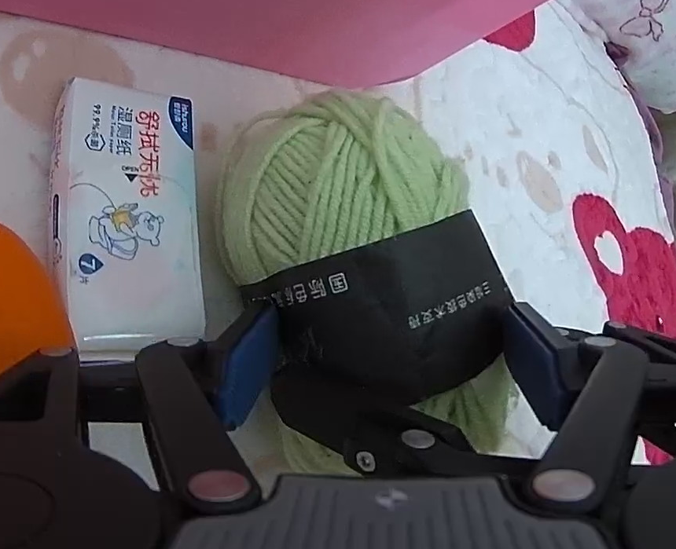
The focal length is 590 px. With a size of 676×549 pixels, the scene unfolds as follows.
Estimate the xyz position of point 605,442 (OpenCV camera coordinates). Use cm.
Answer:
(3.5, 2.4, 7.1)

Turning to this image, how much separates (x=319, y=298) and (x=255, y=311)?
1.6 centimetres

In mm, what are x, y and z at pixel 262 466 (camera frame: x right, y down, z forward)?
(-25, 62, 181)

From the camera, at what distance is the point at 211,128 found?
0.204 metres

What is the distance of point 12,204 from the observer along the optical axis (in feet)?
0.501

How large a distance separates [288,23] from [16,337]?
0.139 metres

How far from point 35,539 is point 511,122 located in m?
0.328

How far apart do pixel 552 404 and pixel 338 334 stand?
53mm

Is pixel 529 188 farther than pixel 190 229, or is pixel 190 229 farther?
pixel 529 188

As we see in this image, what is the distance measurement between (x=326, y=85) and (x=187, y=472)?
0.205m

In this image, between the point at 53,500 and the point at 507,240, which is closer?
the point at 53,500

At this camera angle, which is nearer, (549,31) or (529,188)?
(529,188)

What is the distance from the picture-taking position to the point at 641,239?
406 millimetres

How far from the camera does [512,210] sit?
30.7 cm

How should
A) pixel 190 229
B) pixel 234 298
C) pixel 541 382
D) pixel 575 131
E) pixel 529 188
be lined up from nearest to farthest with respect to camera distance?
pixel 541 382 → pixel 190 229 → pixel 234 298 → pixel 529 188 → pixel 575 131

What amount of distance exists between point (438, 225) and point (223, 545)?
105 millimetres

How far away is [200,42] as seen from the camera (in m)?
0.197

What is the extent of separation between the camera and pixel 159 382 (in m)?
0.092

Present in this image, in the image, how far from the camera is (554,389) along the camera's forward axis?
11.0cm

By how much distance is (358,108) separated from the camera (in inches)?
5.95

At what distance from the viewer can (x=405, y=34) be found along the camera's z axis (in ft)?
0.687

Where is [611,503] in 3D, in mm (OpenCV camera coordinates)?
(32, 29, 61)

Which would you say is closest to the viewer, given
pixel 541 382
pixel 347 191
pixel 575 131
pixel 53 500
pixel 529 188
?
pixel 53 500
